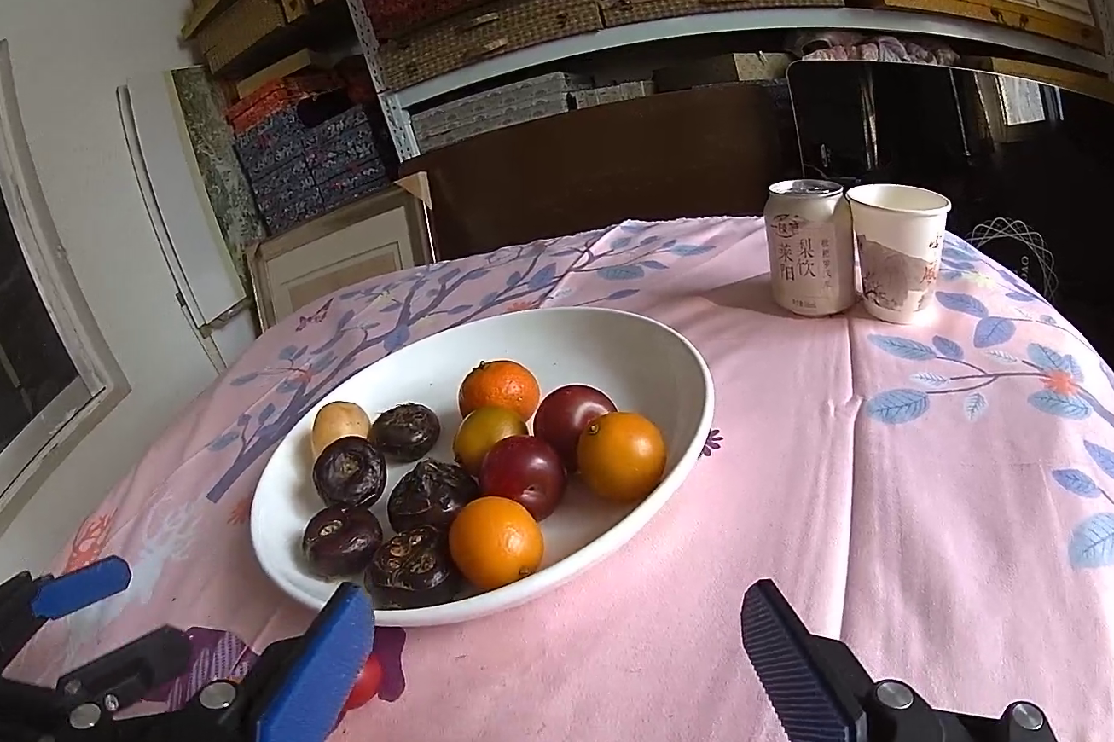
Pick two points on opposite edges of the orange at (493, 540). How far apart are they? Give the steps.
Actual size ≈ 3.4 cm
Edges: (454, 560), (534, 520)
Apparent size = √((534 - 454)² + (560 - 520)²) = 89 px
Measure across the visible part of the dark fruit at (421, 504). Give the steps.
Actual size ≈ 4.2 cm
Edges: (396, 531), (459, 467)
Apparent size = √((459 - 396)² + (531 - 467)²) = 90 px
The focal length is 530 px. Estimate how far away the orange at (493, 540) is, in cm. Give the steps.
Depth = focal length × actual size / apparent size = 530 × 3.4 / 89 = 20.2 cm
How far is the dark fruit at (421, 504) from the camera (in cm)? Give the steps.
Depth = focal length × actual size / apparent size = 530 × 4.2 / 90 = 24.7 cm
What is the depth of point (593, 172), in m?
1.051
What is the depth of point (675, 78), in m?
0.987
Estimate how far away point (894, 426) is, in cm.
22.6
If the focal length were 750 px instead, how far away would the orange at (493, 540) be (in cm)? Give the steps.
Depth = focal length × actual size / apparent size = 750 × 3.4 / 89 = 28.7 cm
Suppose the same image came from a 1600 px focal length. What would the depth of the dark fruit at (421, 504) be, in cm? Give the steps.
Depth = focal length × actual size / apparent size = 1600 × 4.2 / 90 = 74.7 cm
